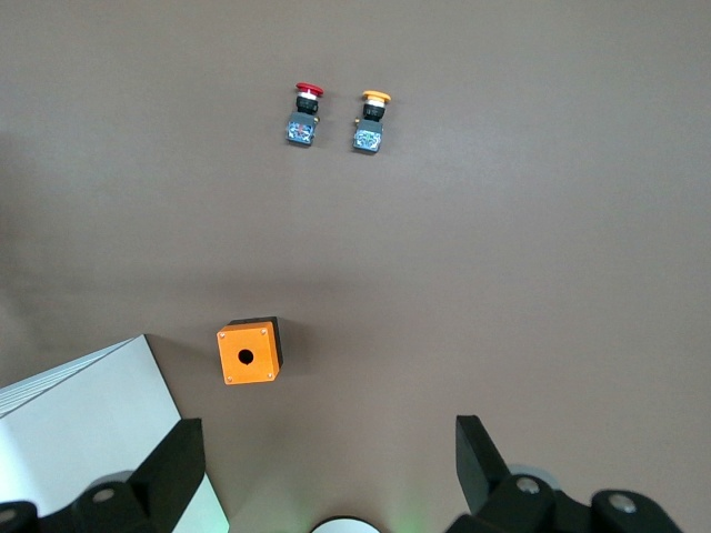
Query: What's the camera's distance to the box at (x=249, y=352)?
Result: 61.1cm
Query: Need the closer of point (x=468, y=440) and point (x=213, y=341) to the camera.
Result: point (x=468, y=440)
Query: Estimate the real-world distance between point (x=573, y=474) and the box at (x=249, y=352).
Result: 54.7cm
